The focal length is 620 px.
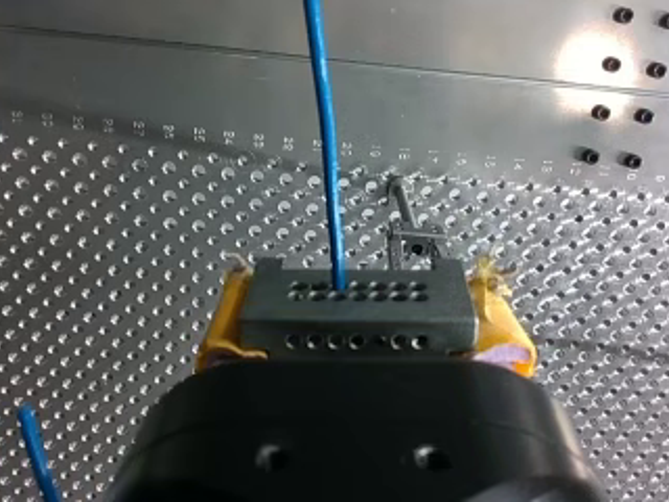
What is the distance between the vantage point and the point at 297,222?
49.4cm

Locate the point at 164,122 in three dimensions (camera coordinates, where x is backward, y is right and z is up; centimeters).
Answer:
(-46.0, -12.3, 9.3)

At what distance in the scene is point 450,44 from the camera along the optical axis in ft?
1.422

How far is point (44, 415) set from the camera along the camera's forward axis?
55.3 centimetres

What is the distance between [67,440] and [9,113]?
0.285m

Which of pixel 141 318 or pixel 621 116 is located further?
pixel 141 318

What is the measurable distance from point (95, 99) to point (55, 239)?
0.116m

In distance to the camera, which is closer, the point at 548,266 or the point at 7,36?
the point at 7,36

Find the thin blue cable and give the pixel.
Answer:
(327, 126)

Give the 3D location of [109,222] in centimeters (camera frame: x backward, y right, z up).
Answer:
(-48.9, -17.2, 2.2)

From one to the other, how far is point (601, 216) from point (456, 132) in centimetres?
13.4

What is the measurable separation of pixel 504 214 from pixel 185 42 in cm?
26.6

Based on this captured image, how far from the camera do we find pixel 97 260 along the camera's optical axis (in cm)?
50.1

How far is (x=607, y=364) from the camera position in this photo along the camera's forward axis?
0.533m

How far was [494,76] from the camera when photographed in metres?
0.445

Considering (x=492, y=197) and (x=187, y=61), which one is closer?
(x=187, y=61)

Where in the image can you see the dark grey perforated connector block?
(354, 300)

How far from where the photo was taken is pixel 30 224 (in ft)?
1.604

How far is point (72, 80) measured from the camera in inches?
17.65
